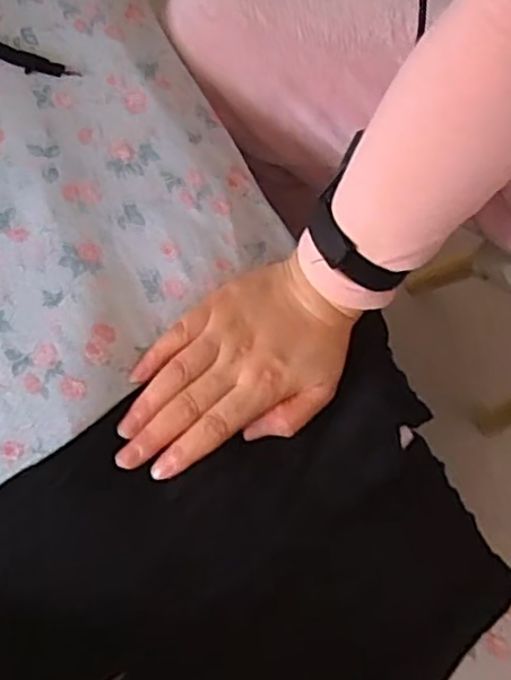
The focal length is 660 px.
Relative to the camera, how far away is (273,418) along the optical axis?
0.426 metres

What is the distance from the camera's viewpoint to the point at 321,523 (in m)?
0.428

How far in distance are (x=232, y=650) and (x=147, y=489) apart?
0.299 ft

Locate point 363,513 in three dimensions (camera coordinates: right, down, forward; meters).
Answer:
(0.060, 0.093, 0.432)

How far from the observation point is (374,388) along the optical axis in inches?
19.08

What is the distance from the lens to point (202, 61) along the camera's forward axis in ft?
1.516

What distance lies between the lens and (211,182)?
0.453 metres

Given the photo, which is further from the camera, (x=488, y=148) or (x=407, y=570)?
(x=407, y=570)

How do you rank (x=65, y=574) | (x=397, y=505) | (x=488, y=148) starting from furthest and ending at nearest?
(x=397, y=505) → (x=65, y=574) → (x=488, y=148)

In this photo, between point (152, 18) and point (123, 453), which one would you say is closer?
point (123, 453)

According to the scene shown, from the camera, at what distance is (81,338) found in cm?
41.3

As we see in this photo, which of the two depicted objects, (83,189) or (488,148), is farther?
(83,189)

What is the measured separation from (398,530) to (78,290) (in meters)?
0.237

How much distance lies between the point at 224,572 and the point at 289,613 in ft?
0.133

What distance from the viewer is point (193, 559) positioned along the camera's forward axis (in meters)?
0.413

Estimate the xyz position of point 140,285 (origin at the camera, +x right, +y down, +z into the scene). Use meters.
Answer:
(-0.076, -0.039, 0.430)

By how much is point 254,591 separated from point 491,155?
268 millimetres

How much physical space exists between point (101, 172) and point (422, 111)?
0.222 meters

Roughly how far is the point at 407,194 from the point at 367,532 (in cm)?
20.1

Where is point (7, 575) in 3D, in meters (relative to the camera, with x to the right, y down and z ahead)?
(-0.139, 0.123, 0.389)

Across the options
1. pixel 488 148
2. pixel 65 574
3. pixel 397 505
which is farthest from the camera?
pixel 397 505

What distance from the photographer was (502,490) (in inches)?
36.20

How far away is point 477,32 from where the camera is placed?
27.3 cm
